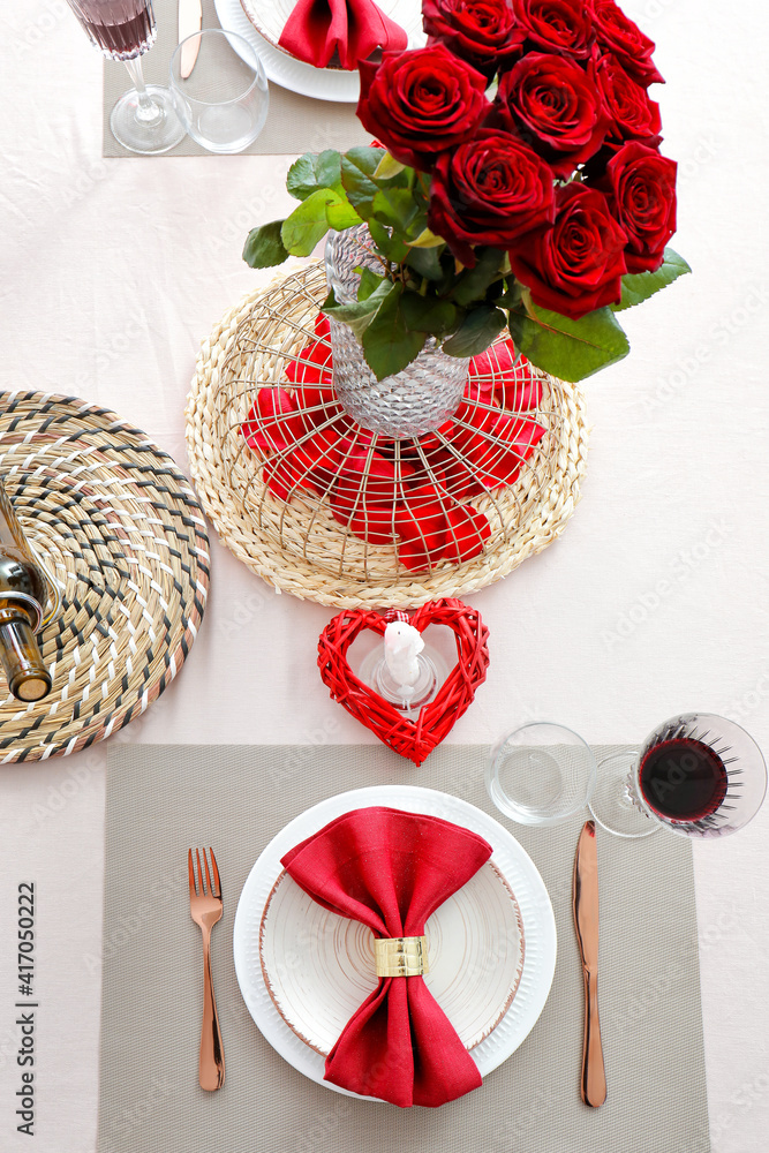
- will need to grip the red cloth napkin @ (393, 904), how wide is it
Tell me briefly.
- Just about 140 mm.
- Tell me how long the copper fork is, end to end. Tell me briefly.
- It measures roughly 193 mm.
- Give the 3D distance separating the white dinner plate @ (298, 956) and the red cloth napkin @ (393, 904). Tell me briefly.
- It comes to 94 mm.
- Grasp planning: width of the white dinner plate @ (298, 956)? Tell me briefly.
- Somewhere near 259 mm.
